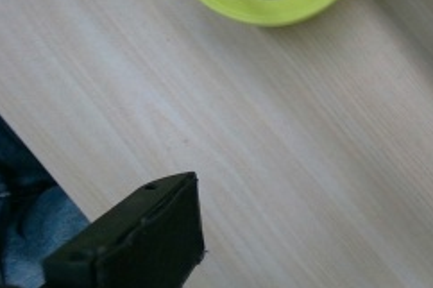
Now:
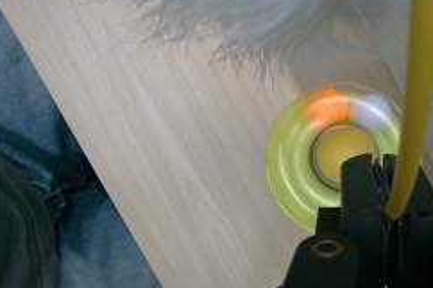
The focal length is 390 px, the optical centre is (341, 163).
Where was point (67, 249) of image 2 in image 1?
[14, 257]
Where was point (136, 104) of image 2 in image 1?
[47, 4]
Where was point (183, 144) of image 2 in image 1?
[129, 49]
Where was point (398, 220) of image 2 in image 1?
on the gripper
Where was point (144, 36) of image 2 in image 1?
out of view
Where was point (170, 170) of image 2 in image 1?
[119, 96]
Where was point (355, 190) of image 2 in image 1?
on the gripper
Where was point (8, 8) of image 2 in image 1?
out of view
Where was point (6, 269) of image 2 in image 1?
out of view
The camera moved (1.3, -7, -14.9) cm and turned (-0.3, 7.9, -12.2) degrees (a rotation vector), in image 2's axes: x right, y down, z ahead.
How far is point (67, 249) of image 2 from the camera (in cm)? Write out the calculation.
In image 1: (14, 257)
Lens distortion: small
Corrected for the turn = (14, 257) rotated by (0.3, -7.9, 12.2) degrees = (-105, 181)
Parallax in x = -105 − 67 = -172 px
Pixels from centre = -105 − 341 = -446 px
Depth = (focal length × move right − pixels from centre × move ahead) ÷ parallax = (390 × 1.3 − (-446) × (-14.9)) ÷ (-172) = (507 − 6645.4) ÷ (-172) = -6138.4 ÷ (-172) = 35.7 cm
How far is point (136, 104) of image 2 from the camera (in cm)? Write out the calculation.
In image 1: (47, 4)
Lens distortion: small
Corrected for the turn = (47, 4) rotated by (0.3, -7.9, 12.2) degrees = (0, -89)
Parallax in y = -89 − 104 = -193 px
Pixels from centre = -89 − 163 = -252 px
Depth = (focal length × move down − pixels from centre × move ahead) ÷ parallax = (390 × (-7) − (-252) × (-14.9)) ÷ (-193) = (-2730 − 3754.8) ÷ (-193) = -6484.8 ÷ (-193) = 33.6 cm
